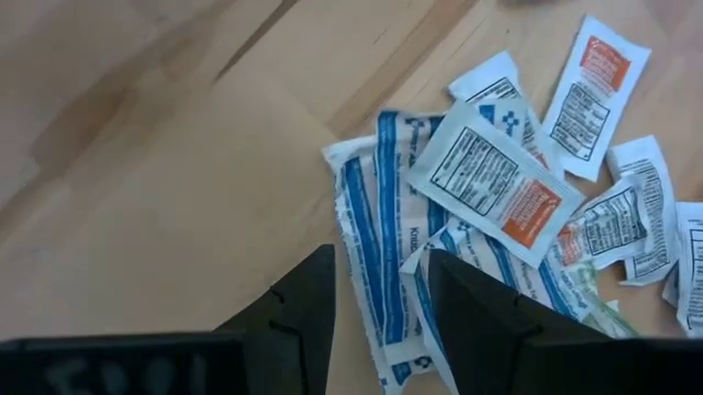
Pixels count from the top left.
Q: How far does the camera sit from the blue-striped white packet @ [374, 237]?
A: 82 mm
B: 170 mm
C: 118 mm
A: C
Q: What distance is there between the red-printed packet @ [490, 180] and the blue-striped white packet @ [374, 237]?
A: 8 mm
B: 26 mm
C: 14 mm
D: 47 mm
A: D
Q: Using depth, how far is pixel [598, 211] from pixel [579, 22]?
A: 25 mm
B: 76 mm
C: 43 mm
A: B
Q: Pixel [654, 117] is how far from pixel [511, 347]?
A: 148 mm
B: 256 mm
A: A
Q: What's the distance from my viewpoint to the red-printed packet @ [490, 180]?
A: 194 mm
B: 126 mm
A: B
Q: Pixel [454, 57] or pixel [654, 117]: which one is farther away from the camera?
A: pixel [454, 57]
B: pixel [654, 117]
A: B
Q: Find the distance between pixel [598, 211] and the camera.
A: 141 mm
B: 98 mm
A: A
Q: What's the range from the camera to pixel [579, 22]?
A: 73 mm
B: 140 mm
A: B
